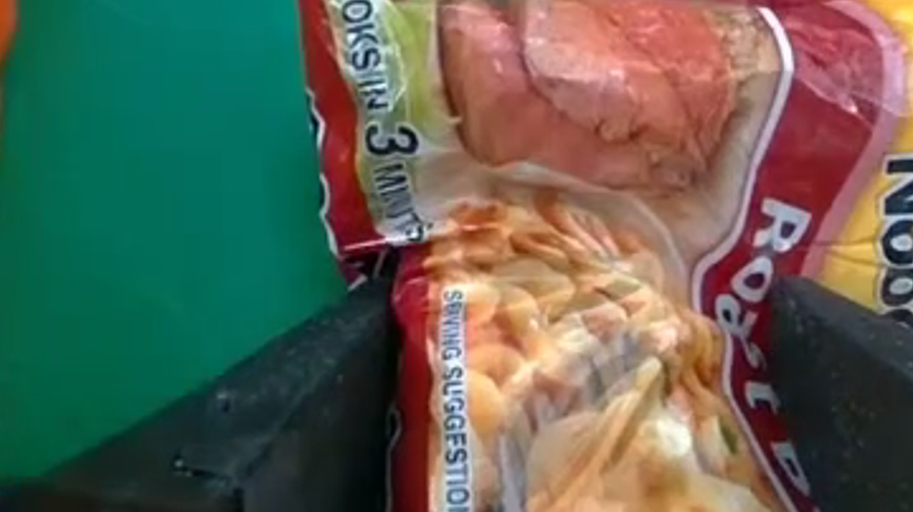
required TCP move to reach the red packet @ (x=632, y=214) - Right: 0.4 centimeters / up: 1.7 centimeters / back: 0.6 centimeters.
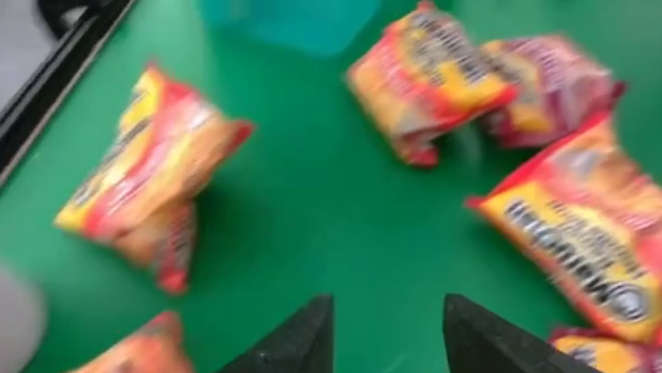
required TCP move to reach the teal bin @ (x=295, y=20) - Left: 6.5 centimeters / up: 11.4 centimeters / forward: 34.8 centimeters.
